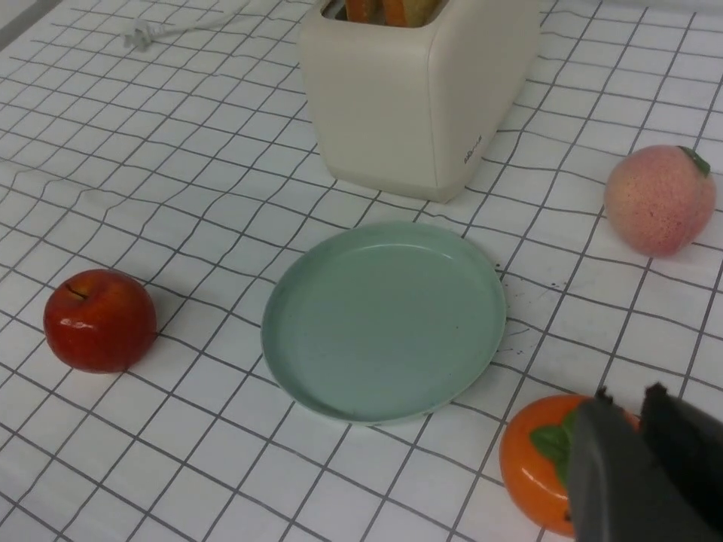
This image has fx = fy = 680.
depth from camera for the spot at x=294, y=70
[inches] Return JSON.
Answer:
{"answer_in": 31.2}
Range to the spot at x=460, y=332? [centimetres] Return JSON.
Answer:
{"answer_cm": 50.7}
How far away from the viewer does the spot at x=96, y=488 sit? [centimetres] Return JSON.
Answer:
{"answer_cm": 48.9}
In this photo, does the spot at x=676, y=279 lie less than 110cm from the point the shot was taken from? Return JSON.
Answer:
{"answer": true}
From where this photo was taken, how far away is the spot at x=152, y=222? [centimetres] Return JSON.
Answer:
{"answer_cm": 66.7}
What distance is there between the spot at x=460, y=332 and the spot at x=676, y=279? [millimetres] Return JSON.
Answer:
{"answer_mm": 162}
